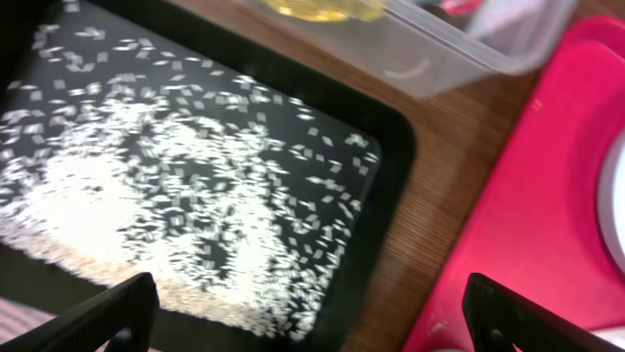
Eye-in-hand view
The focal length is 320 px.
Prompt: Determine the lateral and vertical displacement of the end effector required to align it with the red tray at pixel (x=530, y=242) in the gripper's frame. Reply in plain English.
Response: Aligning the claw with the red tray at pixel (x=530, y=242) in the gripper frame takes 0.181m to the right and 0.091m down.

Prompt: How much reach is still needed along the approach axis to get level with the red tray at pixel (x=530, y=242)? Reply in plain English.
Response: The remaining forward travel before the fingers are even with the red tray at pixel (x=530, y=242) is 0.139m.

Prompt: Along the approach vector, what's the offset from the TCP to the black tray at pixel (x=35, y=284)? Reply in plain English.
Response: In the gripper's forward direction, the gap from the tips to the black tray at pixel (x=35, y=284) measures 0.067m.

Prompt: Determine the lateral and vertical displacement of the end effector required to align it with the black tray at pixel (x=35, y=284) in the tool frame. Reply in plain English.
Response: The sideways and vertical offset from the gripper's axis to the black tray at pixel (x=35, y=284) is 0.163m to the left and 0.066m down.

